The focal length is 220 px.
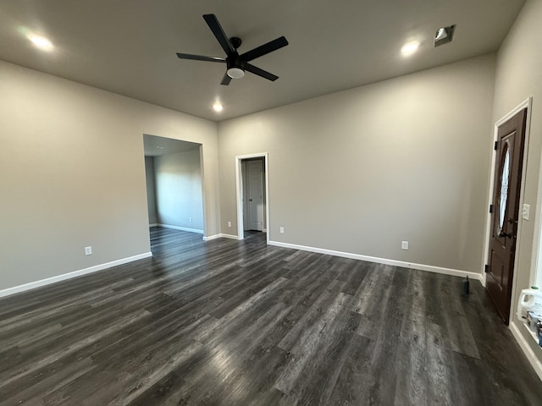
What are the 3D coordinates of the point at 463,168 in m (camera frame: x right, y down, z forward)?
(2.77, -0.49, 3.09)

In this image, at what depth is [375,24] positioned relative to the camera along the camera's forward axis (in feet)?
7.50

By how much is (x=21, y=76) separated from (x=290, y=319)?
185 inches

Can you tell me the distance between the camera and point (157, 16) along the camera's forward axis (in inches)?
83.8

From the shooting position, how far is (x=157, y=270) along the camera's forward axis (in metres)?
3.67

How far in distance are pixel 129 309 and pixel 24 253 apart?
6.35 ft

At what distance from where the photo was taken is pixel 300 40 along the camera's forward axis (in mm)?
2510

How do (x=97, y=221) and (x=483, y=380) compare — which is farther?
(x=97, y=221)

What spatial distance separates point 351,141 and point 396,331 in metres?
3.01

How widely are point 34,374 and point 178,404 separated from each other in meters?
1.25

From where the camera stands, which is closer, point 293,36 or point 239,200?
point 293,36

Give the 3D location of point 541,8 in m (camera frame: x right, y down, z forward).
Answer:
(2.18, -1.57, 1.74)

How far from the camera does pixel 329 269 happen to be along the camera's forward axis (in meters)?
3.57

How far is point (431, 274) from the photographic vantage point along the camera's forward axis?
129 inches

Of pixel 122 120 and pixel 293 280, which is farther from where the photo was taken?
pixel 122 120

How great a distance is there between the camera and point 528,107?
1923 mm

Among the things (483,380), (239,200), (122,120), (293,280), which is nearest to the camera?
(483,380)

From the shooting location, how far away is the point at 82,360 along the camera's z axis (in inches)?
70.1

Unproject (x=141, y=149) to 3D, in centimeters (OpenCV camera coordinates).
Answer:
(-253, -105, 422)

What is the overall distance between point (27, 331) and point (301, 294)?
292cm

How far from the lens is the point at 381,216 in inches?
146

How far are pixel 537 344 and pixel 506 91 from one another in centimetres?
257

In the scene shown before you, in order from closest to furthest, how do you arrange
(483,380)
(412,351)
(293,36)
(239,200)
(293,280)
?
(483,380) < (412,351) < (293,36) < (293,280) < (239,200)
